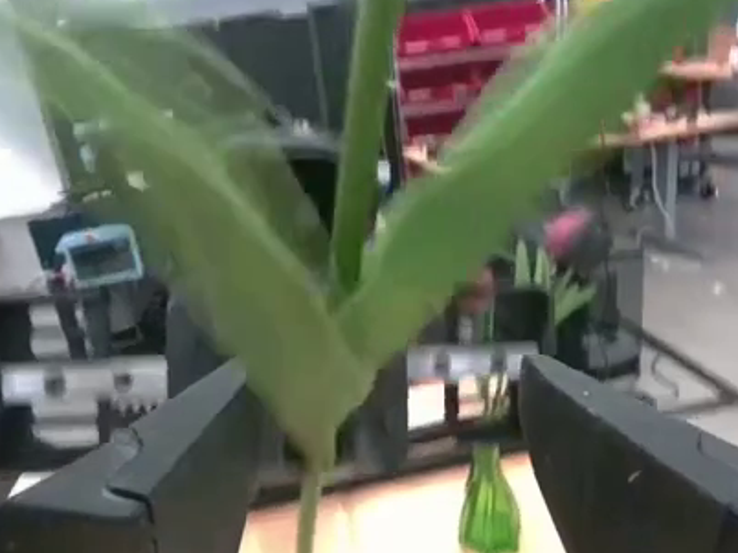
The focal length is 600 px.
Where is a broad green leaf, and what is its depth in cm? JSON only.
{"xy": [524, 144], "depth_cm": 6.5}
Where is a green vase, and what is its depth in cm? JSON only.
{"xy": [491, 515], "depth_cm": 55.3}
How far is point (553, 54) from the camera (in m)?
0.063
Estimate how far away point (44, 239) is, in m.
2.562
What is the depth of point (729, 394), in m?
2.139
